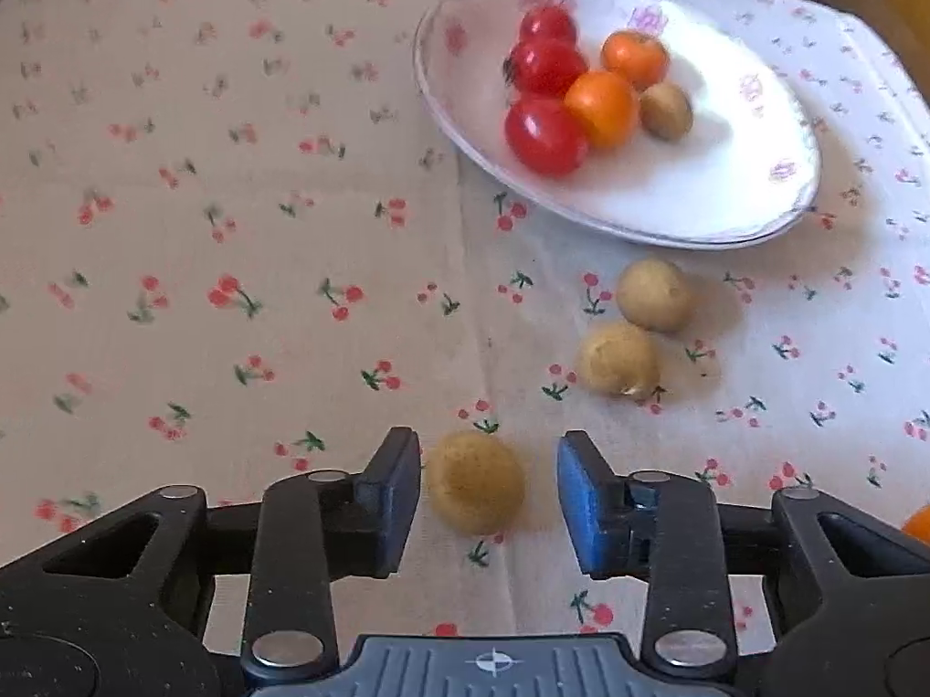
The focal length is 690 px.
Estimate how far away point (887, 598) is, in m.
0.06
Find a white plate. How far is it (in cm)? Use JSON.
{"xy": [741, 175], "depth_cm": 29.7}
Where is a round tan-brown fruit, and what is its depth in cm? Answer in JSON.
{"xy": [472, 472], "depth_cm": 19.2}
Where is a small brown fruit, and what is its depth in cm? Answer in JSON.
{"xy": [619, 357], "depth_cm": 21.8}
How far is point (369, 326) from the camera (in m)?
0.23
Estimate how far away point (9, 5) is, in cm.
27.3
